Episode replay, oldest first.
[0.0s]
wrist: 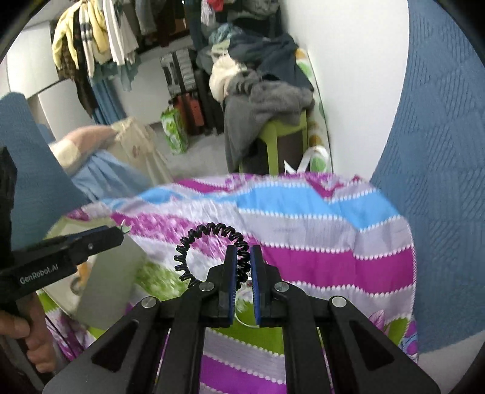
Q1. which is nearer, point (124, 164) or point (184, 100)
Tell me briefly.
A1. Point (124, 164), I think.

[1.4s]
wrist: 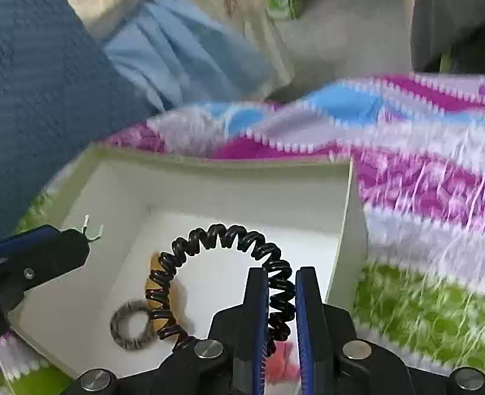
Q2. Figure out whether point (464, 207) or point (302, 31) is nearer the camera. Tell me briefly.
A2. point (464, 207)

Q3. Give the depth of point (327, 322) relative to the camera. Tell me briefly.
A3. Roughly 92 millimetres from the viewpoint.

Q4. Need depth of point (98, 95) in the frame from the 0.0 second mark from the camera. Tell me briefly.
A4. Around 1520 millimetres.

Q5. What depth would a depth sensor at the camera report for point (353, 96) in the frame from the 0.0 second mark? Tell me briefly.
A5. I'd estimate 416 millimetres.

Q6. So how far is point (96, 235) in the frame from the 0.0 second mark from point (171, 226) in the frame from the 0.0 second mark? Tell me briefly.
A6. Best guess: 226 millimetres.

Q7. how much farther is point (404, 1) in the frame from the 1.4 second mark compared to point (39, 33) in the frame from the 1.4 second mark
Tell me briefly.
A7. by 705 millimetres

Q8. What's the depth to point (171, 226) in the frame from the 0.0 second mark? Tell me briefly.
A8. Estimated at 347 millimetres.

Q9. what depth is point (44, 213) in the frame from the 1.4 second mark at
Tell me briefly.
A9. I'd estimate 284 millimetres.

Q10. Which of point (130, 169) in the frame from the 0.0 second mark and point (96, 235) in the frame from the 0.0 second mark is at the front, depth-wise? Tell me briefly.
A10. Looks like point (96, 235) in the frame from the 0.0 second mark.

